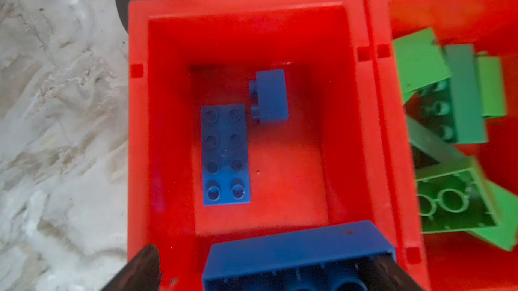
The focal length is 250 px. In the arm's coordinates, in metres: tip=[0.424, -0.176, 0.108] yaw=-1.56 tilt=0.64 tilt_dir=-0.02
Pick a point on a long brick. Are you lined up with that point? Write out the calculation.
Long brick: pixel (295, 248)
Where the gripper would land, going straight down: (252, 213)
Error right in the picture ≈ 0.013 m
Error up in the picture ≈ 0.007 m (measured parallel to the ground, though from here the point appears below the landing spot)
Picture right, in the arm's axes = (cos(yaw), sin(yaw)) = (cos(-1.56), sin(-1.56)) = (0.011, -1.000)
Picture up, in the arm's axes = (-sin(yaw), cos(yaw)) = (1.000, 0.011)
Move = error right * picture right + error up * picture up = 0.013 * (0.011, -1.000) + 0.007 * (1.000, 0.011) = (0.007, -0.013) m
New position = tip + move = (0.424, -0.176) + (0.007, -0.013) = (0.431, -0.189) m
Length of the move = sqrt(0.007^2 + (-0.013)^2) = 0.015 m
Lined up (within 0.02 m)? 0.015 < 0.02, so yes
